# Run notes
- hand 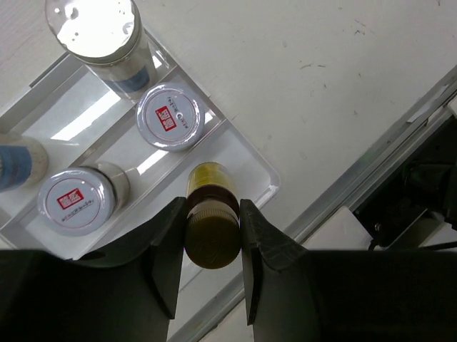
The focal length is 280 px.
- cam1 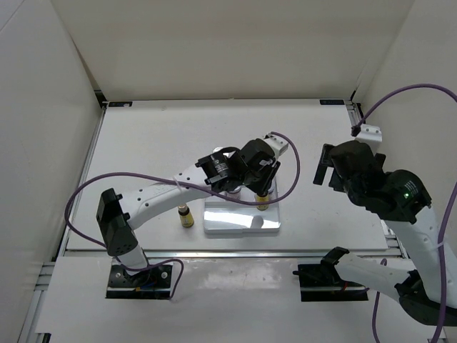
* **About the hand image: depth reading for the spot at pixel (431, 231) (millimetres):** 404
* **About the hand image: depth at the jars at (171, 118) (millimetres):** 249
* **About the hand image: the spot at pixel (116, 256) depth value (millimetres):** 71
